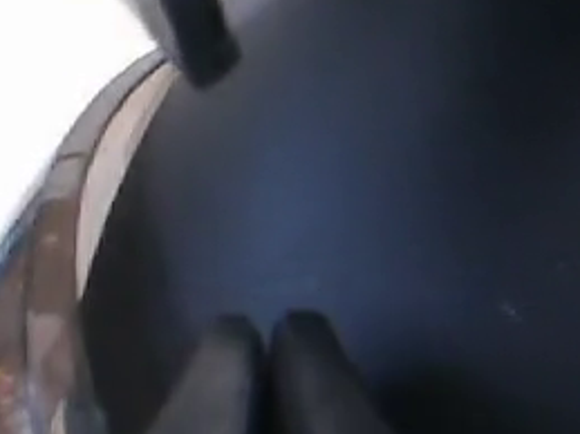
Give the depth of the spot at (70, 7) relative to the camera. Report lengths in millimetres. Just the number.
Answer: 690
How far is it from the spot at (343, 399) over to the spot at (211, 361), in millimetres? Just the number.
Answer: 14
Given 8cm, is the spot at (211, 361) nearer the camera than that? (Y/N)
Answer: N
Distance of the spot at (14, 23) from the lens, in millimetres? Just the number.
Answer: 694
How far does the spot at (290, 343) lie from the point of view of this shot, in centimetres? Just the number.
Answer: 11.0
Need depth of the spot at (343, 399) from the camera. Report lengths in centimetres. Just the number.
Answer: 9.9
